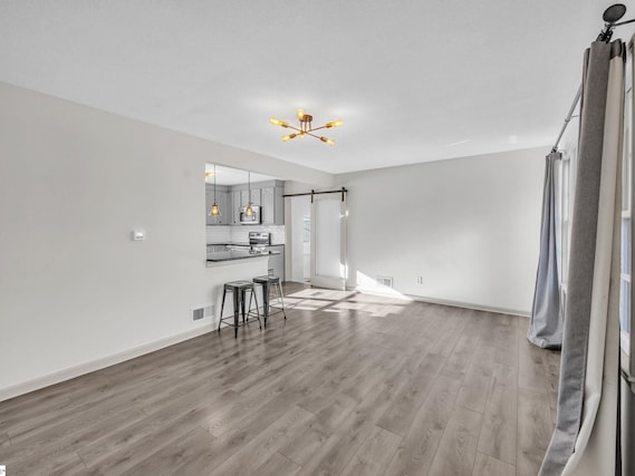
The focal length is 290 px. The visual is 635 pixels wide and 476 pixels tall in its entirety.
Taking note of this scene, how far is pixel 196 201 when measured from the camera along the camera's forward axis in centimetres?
385

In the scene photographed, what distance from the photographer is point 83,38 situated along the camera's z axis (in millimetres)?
1909

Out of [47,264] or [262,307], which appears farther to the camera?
[262,307]

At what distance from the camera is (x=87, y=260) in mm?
2950

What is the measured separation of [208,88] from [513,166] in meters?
4.37

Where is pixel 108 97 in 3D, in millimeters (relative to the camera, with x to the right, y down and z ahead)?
(-1877, -1271, 2745)

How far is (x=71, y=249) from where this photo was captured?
9.36 feet

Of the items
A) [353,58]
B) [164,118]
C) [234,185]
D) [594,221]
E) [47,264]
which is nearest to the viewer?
[594,221]

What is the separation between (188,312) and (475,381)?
3.29 meters

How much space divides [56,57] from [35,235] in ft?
4.86

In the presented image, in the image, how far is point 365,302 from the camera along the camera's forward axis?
5.44 m

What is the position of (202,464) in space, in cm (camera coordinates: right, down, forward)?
(-67, 134, 177)

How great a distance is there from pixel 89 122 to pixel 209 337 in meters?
2.68

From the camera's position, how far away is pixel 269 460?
1.77 meters

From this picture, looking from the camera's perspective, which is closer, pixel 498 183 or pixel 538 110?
pixel 538 110

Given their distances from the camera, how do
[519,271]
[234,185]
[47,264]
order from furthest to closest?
[234,185], [519,271], [47,264]

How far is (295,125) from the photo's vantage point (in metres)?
3.35

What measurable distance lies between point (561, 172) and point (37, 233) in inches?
226

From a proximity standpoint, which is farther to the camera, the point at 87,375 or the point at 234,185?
the point at 234,185

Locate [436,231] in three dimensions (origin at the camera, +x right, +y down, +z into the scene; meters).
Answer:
(2.14, -0.12, 5.14)

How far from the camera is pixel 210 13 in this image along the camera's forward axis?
1664 millimetres

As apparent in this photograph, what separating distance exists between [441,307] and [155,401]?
4316 millimetres

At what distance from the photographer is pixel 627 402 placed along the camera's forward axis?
50.1 inches
